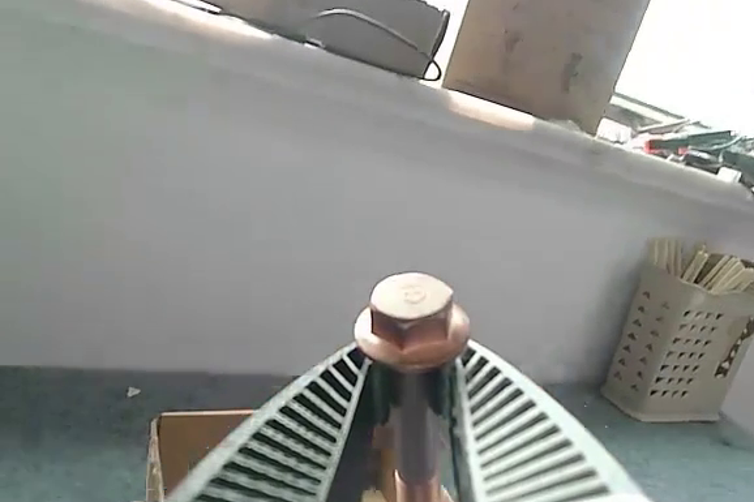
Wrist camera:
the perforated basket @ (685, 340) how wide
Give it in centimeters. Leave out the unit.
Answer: 14
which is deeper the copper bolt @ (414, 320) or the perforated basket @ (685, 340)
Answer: perforated basket
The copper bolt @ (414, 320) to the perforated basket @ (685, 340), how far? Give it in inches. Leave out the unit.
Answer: 23
